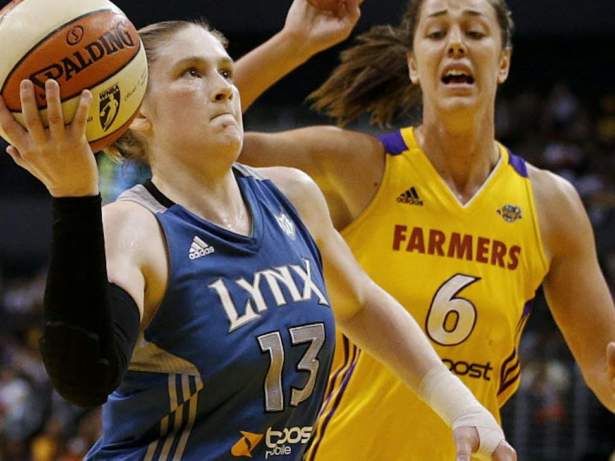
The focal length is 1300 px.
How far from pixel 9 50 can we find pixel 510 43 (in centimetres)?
252

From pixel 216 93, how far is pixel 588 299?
1.89m

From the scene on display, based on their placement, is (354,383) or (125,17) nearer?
(125,17)

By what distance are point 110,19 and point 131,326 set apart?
806 mm

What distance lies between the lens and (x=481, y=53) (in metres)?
4.70

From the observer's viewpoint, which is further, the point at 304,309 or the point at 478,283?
the point at 478,283

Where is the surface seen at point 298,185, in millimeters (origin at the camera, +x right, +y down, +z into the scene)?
(-26, -129, 3772)

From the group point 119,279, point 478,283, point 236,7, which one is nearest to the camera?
point 119,279

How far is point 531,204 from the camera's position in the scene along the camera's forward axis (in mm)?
4728

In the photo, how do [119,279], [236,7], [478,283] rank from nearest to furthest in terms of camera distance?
[119,279] < [478,283] < [236,7]

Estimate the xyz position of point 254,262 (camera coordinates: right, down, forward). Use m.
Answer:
(-0.14, 0.08, 3.36)

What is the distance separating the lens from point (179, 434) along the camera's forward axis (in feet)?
10.6

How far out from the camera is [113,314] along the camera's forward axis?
9.40 feet

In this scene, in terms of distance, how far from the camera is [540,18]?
2334 centimetres

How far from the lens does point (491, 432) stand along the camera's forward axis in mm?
3491

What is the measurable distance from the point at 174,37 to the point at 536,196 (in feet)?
5.80

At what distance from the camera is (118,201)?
3.38 metres

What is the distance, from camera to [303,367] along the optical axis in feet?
11.0

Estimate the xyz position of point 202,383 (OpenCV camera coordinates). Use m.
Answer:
(-0.26, 0.37, 3.19)

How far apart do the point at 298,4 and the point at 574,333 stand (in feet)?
5.22

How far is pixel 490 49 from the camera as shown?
4.73 metres

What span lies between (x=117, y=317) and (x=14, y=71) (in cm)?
62

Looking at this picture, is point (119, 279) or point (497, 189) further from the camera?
point (497, 189)
